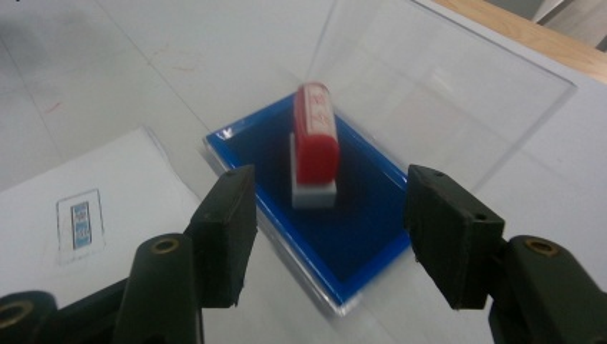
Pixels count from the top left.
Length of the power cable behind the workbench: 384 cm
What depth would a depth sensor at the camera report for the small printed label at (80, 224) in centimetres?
From where the picture was taken, the small printed label at (80, 224) is about 18.0 cm away.

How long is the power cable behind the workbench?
The power cable behind the workbench is 384 cm long.

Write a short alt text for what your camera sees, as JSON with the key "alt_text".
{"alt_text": "Two black gripper jaws above a blue tray holding a red and white object, with a clear plastic piece beside it on a pale surface."}

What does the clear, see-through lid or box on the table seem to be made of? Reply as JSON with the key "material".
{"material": "clear plastic"}

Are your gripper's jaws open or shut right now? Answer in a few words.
Open, holding nothing

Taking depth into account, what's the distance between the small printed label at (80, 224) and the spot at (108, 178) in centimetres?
In the real scene, the small printed label at (80, 224) and the spot at (108, 178) are separated by 3.3 cm, point to point.

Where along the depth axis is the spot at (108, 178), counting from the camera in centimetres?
The spot at (108, 178) sits 19.9 cm from the camera.

